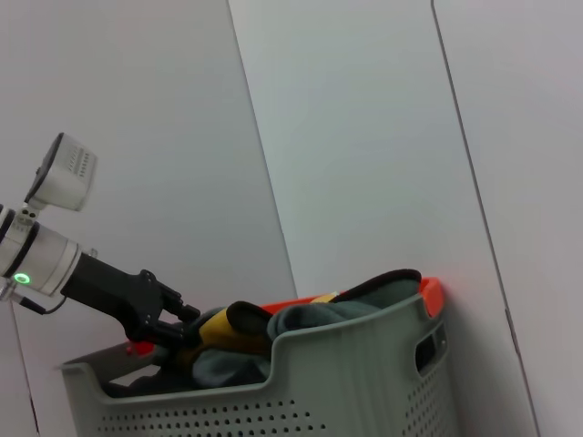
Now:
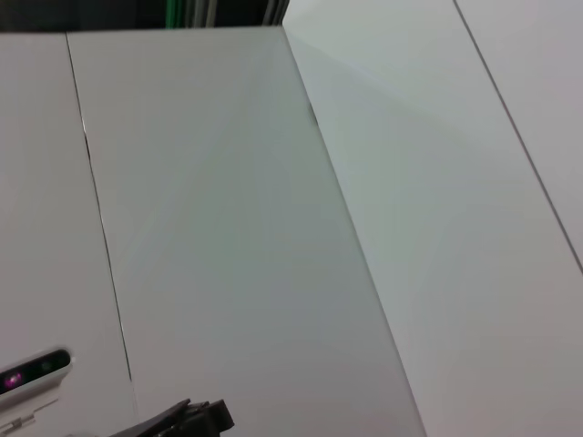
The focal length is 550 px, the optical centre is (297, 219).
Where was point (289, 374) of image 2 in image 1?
[156, 180]
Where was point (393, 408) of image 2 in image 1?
[256, 223]
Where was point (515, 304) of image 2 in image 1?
[381, 120]
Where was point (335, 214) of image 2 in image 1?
[218, 28]
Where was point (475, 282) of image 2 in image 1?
[349, 100]
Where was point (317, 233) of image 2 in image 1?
[197, 44]
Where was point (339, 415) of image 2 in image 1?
[203, 224]
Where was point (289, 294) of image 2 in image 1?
[161, 102]
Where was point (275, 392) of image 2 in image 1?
[140, 195]
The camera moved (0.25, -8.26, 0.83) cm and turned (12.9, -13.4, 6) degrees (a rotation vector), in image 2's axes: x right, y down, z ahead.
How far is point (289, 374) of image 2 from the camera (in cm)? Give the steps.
Same point in image 1: (156, 180)
Lens distortion: small
Without the rotation = (156, 180) rotated by (-12.9, 13.4, -6) degrees = (290, 312)
Shift in y = 312 - 374 = -62 px
Pixels from centre = 312 - 219 = 93 px
Depth = (focal length · move down - pixels from centre · move ahead) / shift = (550 · (-8.26) - 93 · 0.83) / (-62) = (-4543 - 77.19) / (-62) = -4620.19 / (-62) = 74.5 cm
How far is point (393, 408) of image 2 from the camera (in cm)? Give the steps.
Same point in image 1: (256, 223)
Lens distortion: small
Without the rotation = (256, 223) rotated by (-12.9, 13.4, -6) degrees = (394, 348)
Shift in y = 348 - 408 = -60 px
Pixels from centre = 348 - 219 = 129 px
Depth = (focal length · move down - pixels from centre · move ahead) / shift = (550 · (-8.26) - 129 · 0.83) / (-60) = (-4543 - 107.07) / (-60) = -4650.07 / (-60) = 77.5 cm
